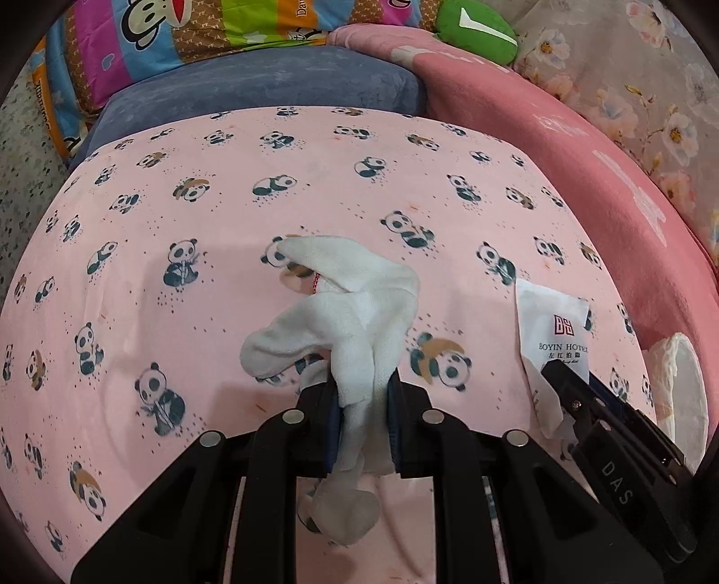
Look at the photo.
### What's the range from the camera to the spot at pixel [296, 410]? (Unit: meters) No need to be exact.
0.08

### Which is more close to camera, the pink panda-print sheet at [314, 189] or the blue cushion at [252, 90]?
pink panda-print sheet

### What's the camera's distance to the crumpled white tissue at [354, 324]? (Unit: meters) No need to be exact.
0.10

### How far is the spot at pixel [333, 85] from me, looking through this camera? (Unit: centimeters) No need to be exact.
41

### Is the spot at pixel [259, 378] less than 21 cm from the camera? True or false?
True

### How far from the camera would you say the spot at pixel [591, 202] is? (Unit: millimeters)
306

